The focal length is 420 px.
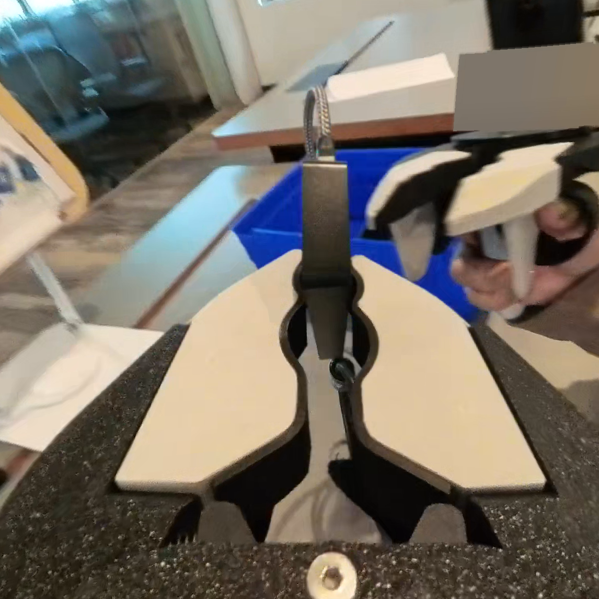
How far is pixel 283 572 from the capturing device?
50mm

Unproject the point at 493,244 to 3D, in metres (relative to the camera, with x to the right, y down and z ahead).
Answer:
(0.110, -0.030, 0.225)

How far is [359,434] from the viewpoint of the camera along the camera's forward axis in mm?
70

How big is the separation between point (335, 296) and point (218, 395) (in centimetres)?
4.1

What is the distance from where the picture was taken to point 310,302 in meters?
0.109

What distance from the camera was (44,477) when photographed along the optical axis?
0.067m

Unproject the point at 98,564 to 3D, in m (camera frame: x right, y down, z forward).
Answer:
(-0.025, 0.034, 0.056)

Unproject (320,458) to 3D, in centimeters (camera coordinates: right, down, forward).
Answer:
(2.1, 13.5, 35.9)

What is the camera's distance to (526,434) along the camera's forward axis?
67 millimetres

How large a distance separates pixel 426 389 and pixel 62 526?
0.060 metres

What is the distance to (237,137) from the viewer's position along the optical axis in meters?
0.899

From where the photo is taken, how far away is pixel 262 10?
3924 millimetres

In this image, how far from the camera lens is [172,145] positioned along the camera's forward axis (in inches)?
146.79

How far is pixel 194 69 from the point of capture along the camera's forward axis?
4064 millimetres
